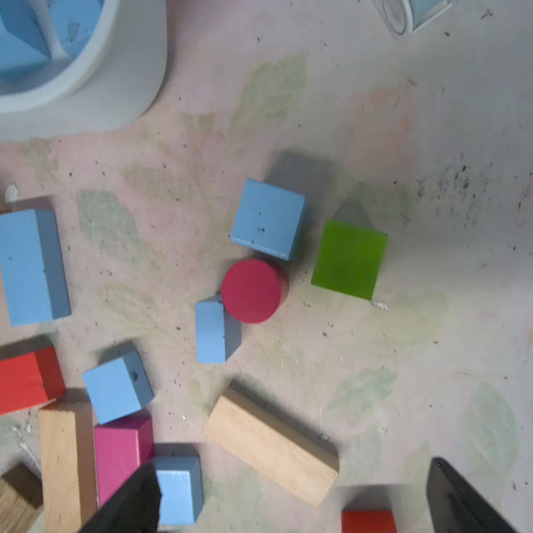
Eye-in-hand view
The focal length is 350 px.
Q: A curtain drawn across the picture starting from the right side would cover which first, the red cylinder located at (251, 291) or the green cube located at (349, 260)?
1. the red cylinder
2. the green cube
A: 2
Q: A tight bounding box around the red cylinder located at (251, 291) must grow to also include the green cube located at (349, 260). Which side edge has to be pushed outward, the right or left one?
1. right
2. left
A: 1
